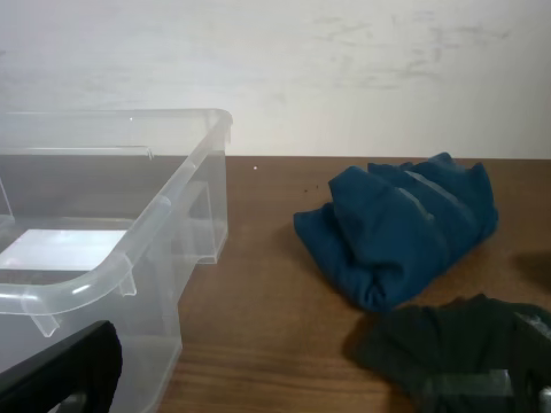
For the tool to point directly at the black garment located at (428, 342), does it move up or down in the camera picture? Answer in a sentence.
To be aimed dead at the black garment located at (428, 342), I should move in my camera view down.

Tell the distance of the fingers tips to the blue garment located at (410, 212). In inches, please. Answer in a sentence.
Right now, the blue garment located at (410, 212) is 9.1 in from the gripper tips.

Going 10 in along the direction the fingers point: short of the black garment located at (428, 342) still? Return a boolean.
false

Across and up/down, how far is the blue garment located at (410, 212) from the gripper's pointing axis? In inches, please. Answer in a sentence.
In the gripper frame, pointing the fingers straight at the blue garment located at (410, 212) calls for a shift of 3.6 in to the right and 2.4 in down.

